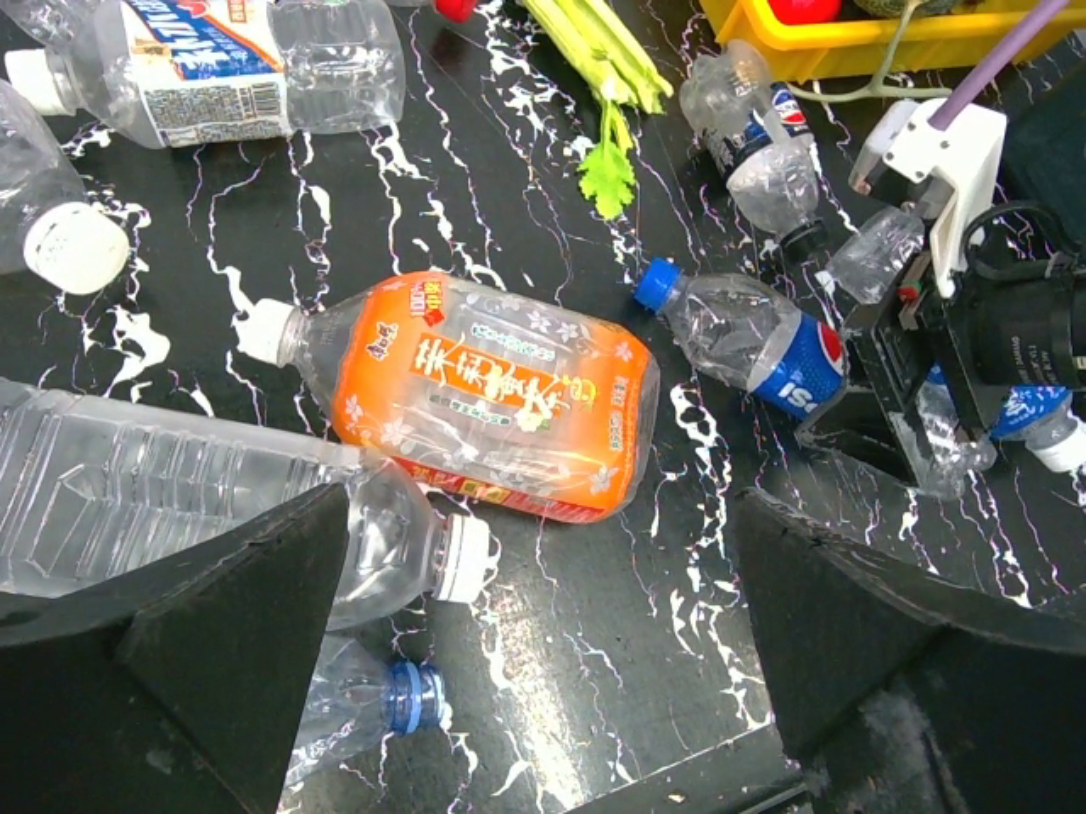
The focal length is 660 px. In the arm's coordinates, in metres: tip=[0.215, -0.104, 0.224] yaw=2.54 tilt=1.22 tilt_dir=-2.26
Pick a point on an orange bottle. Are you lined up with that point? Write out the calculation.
Orange bottle: at (484, 399)
Spot straight below the gripper: (452, 570)
Offset right in the image ≈ 0.008 m
Offset up in the image ≈ 0.076 m
Image right, in the arm's axes = (cos(yaw), sin(yaw)) = (cos(2.54), sin(2.54)) = (-0.824, 0.566)
Image up, in the arm's axes = (-sin(yaw), cos(yaw)) = (-0.566, -0.824)
Move = offset right × image right + offset up × image up = 0.008 × (-0.824, 0.566) + 0.076 × (-0.566, -0.824) = (-0.050, -0.058) m
Target = tip + move = (0.215, -0.104) + (-0.050, -0.058) = (0.165, -0.162) m
Length of the move = √((-0.050)² + (-0.058)²) = 0.077 m
Lined up (within 0.02 m)? 0.077 ≥ 0.02, so no
